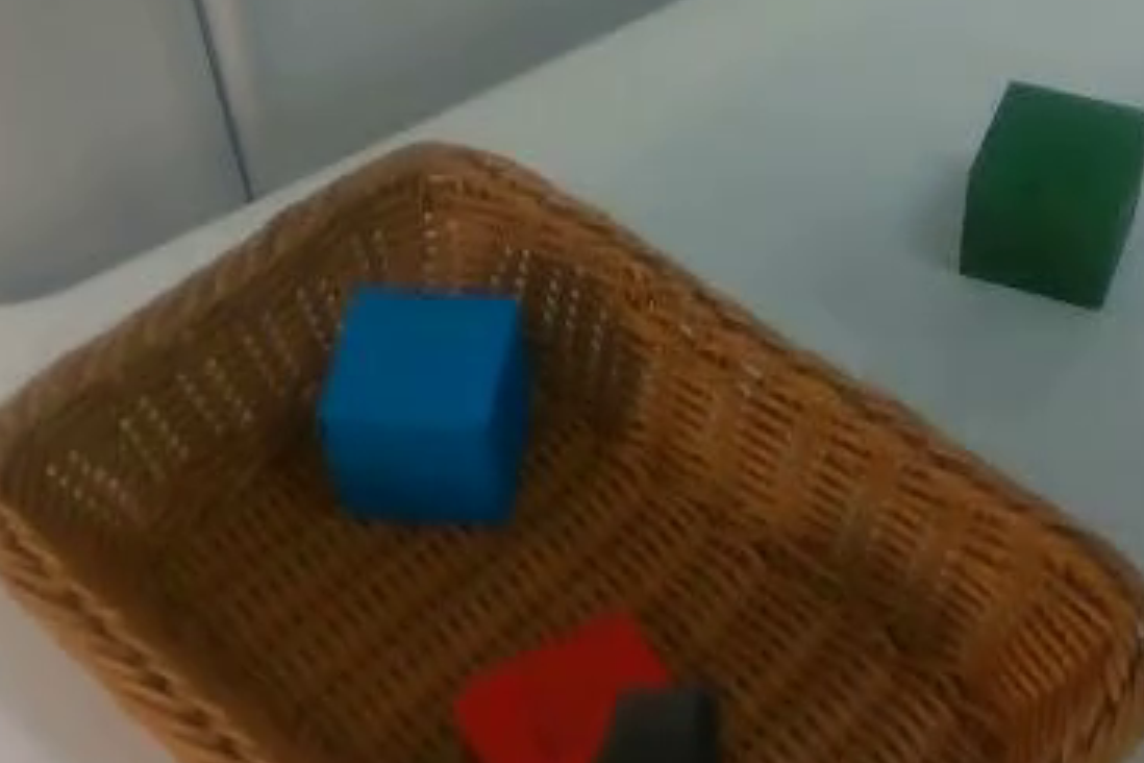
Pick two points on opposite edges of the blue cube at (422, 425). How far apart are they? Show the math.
Physical size ≈ 6.7 cm
Endpoints: (416, 522), (431, 294)
Size in pixels = √((431 − 416)² + (522 − 294)²) = 228 px
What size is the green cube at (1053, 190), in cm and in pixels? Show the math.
Physical size ≈ 6.5 cm
Endpoints: (1027, 288), (1078, 98)
Size in pixels = √((1078 − 1027)² + (288 − 98)²) = 197 px
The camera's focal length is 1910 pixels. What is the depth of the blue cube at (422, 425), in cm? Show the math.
Distance from the camera = focal length × physical size / size in pixels = 1910 × 6.7 / 228 = 56.1 cm
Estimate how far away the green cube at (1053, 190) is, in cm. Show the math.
Distance from the camera = focal length × physical size / size in pixels = 1910 × 6.5 / 197 = 63.0 cm
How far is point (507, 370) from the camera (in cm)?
55.0
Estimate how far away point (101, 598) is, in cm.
49.3
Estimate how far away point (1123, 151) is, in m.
0.617
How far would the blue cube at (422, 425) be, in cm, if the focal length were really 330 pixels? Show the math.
Distance from the camera = focal length × physical size / size in pixels = 330 × 6.7 / 228 = 9.7 cm
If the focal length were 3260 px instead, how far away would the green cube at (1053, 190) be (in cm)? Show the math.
Distance from the camera = focal length × physical size / size in pixels = 3260 × 6.5 / 197 = 107.6 cm
